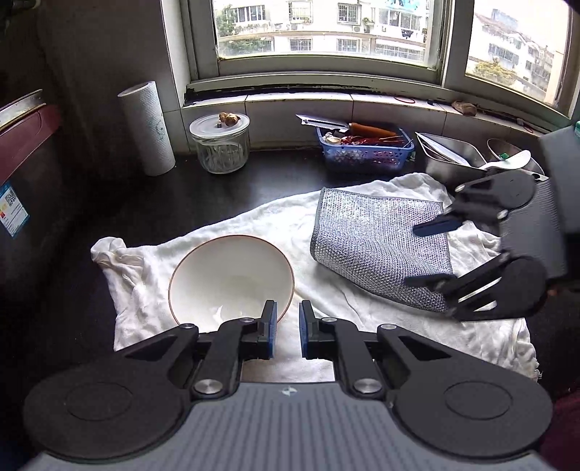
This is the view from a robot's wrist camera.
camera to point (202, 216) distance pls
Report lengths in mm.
380
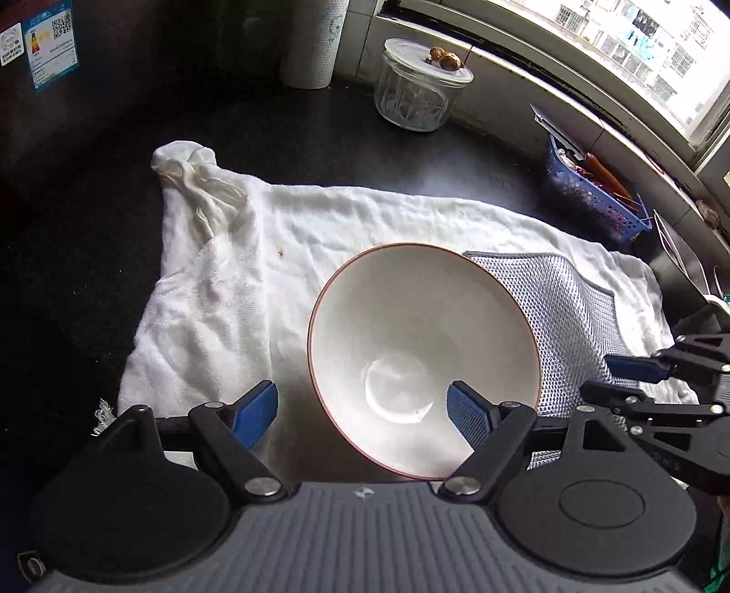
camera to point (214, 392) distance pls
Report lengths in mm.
159
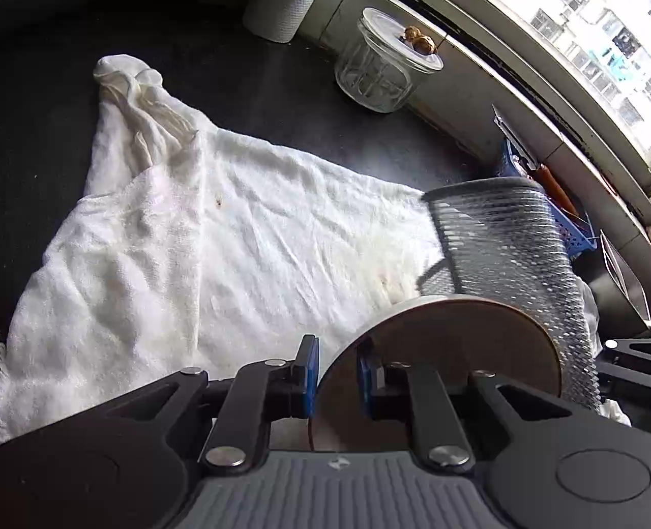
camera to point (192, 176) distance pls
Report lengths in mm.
207
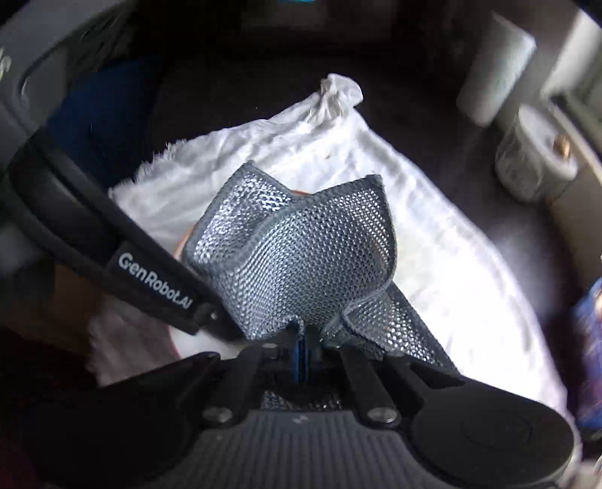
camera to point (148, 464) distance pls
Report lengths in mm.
35
